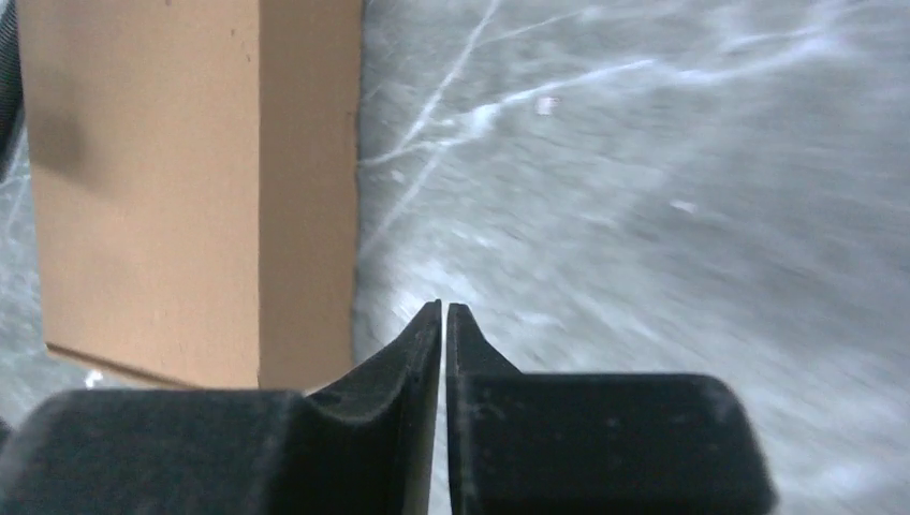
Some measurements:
Q: if the hand moves 200 mm straight ahead, does it still fall short of the box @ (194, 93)
Yes or no?
A: no
Q: Left or right of the gripper: the box?
A: left
